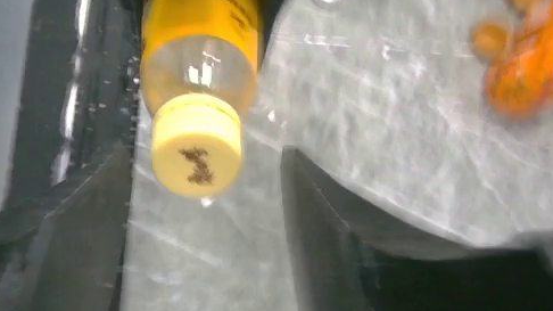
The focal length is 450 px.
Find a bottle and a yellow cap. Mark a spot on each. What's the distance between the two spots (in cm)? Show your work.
Bottle: at (200, 58), depth ≈ 17.0 cm
Yellow cap: at (197, 128), depth ≈ 14.1 cm
Offset across the image ≈ 2.5 cm
Depth offset = 17.0 − 14.1 = 2.9 cm
Straight-line distance = √(offset across the image² + depth offset²) = √(2.5² + 2.9²) = 3.8 cm
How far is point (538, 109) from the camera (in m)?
0.432
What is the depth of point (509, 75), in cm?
43.5
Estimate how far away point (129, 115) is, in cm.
44.6
